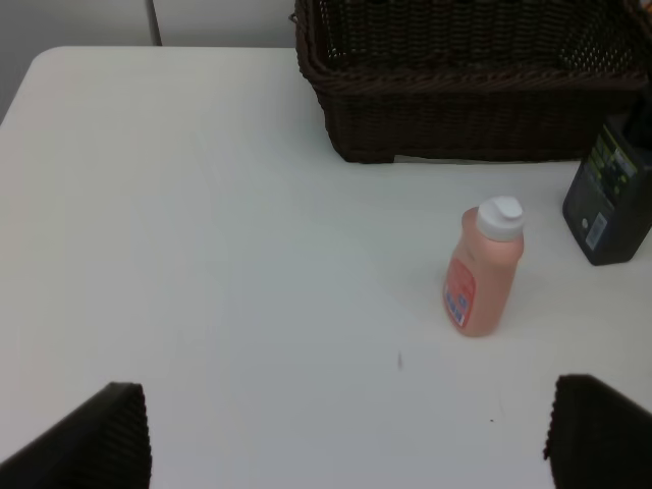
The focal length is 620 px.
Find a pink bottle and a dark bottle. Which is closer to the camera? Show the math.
Pink bottle: pixel (487, 254), depth ≈ 38.0 cm
Dark bottle: pixel (607, 204), depth ≈ 45.1 cm
Compare the depths: 38.0 < 45.1
Answer: pink bottle
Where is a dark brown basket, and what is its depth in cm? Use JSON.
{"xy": [505, 80], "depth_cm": 46.6}
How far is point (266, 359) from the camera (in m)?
0.43
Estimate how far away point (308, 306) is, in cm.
45.7
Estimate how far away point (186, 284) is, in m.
0.47
